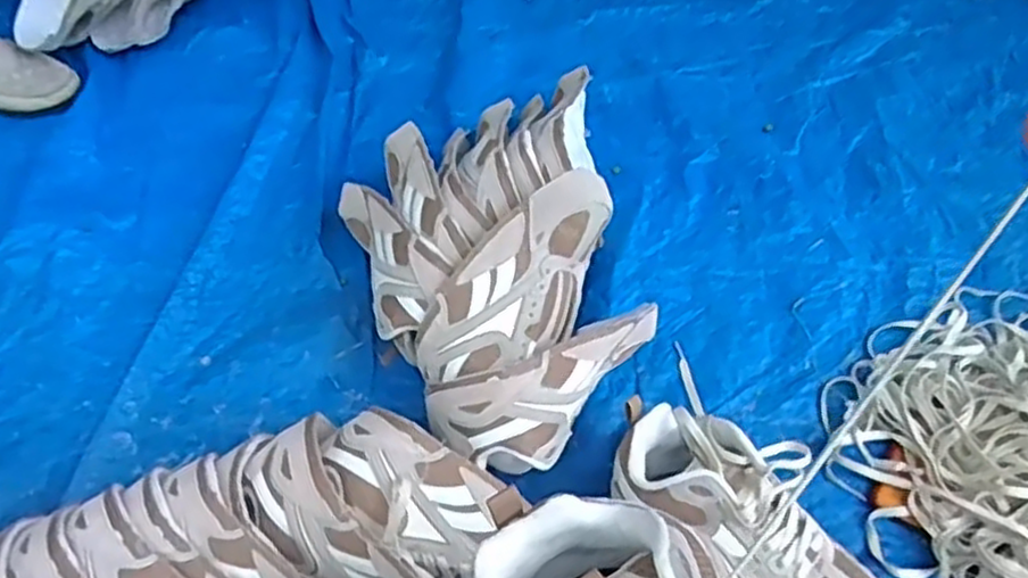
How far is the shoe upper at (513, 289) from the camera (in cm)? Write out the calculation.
Edges: (601, 176), (430, 384)
Physical span ≈ 24.1 cm
Span in the image = √((601 − 430)² + (384 − 176)²) = 269 px
Focal length ≈ 800 px
Distance from the camera = focal length × physical span ÷ span in the image = 800 × 24.1 ÷ 269 = 71.7 cm
